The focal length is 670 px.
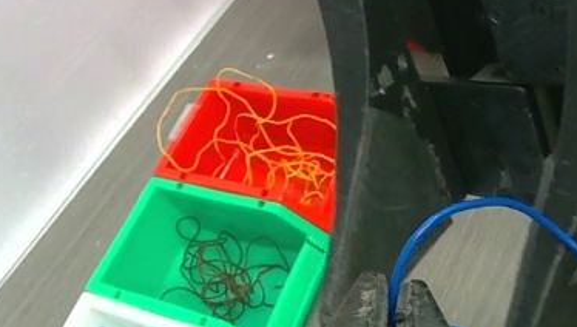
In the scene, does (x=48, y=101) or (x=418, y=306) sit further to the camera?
(x=48, y=101)

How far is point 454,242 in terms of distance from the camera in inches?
23.18

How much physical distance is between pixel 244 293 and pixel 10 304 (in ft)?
0.867

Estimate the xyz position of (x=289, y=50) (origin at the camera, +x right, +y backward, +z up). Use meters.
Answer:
(0.005, -0.807, 0.133)

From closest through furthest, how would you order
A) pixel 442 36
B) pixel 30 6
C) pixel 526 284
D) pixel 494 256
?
pixel 526 284 → pixel 442 36 → pixel 494 256 → pixel 30 6

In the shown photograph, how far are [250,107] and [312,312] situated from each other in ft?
0.693

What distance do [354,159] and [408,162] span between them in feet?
0.069

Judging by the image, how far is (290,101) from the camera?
0.653m

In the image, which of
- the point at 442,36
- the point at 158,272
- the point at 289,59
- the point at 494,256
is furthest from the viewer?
the point at 289,59

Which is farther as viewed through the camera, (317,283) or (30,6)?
(30,6)

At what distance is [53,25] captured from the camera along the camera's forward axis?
74.2cm

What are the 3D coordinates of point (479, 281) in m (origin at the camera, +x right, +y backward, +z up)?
(0.166, -0.559, -0.103)

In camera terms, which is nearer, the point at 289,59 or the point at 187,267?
the point at 187,267

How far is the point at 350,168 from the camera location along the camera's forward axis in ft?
0.680

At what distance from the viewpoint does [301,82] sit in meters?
0.765

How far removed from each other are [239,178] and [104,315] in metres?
0.178

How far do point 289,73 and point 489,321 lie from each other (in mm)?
379

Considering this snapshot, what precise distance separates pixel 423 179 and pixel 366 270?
38mm

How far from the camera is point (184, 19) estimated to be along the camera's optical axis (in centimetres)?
87.4

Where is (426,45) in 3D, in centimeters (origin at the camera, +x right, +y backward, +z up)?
(4.6, -21.8, 3.9)

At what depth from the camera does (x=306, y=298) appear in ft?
1.876

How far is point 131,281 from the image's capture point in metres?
0.629

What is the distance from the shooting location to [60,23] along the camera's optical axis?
74.7 cm
